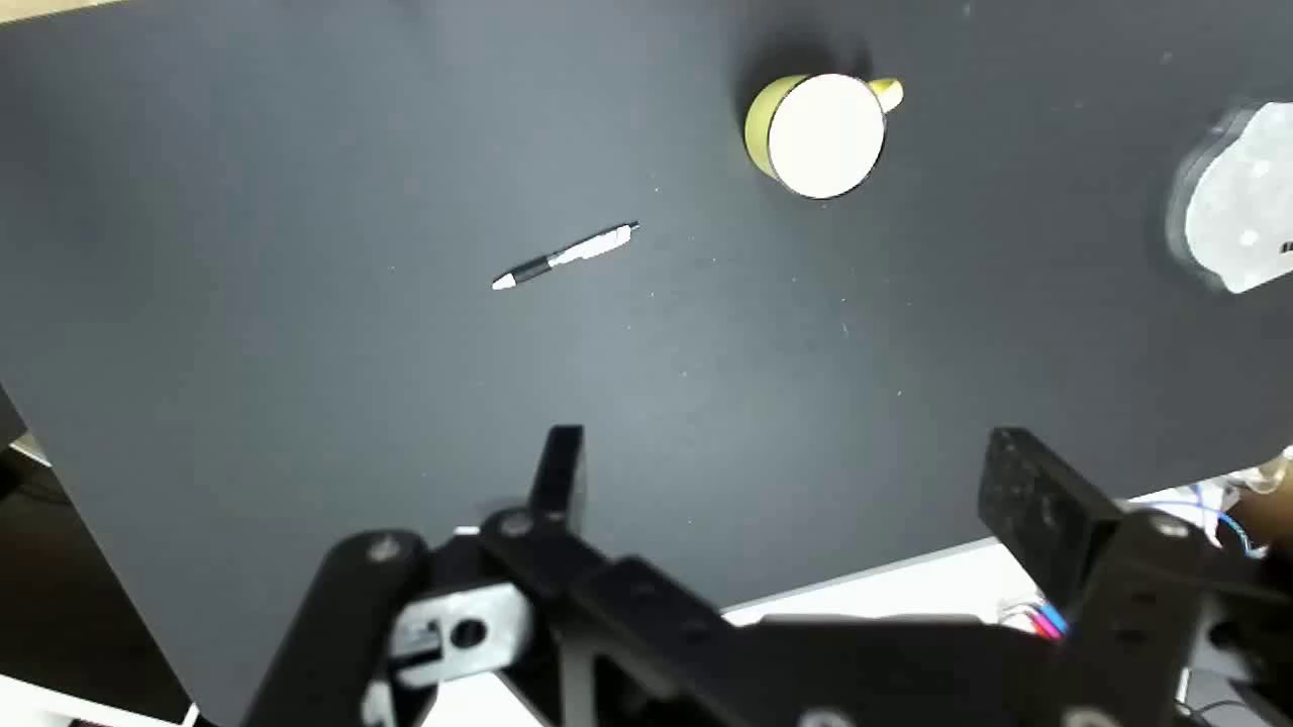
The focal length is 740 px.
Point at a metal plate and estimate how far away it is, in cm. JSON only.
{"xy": [1248, 203], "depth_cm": 75.5}
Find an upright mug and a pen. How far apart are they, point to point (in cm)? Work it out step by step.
Upright mug: pixel (823, 136), depth ≈ 57.5 cm
Pen: pixel (573, 250), depth ≈ 66.5 cm
Offset across the image ≈ 21.7 cm
Depth offset = 66.5 - 57.5 = 9.0 cm
Total distance = √(offset across the image² + depth offset²) = √(21.7² + 9.0²) = 23.5 cm
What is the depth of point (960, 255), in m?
0.736
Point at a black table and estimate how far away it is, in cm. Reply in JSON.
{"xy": [304, 384], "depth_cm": 67.2}
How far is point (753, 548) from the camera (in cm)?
82.5
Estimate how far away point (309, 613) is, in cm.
9.5
